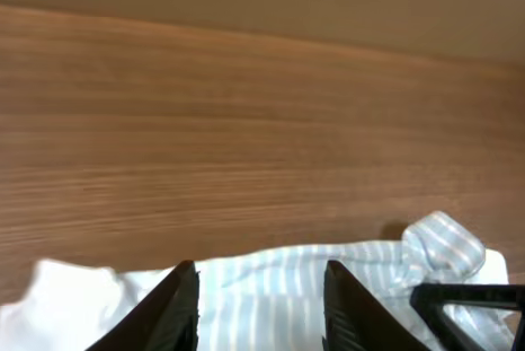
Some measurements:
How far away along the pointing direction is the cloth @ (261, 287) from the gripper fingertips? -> 3.3 in from the fingertips.
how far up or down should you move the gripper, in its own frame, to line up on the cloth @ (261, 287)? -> Go 3.7 in down.
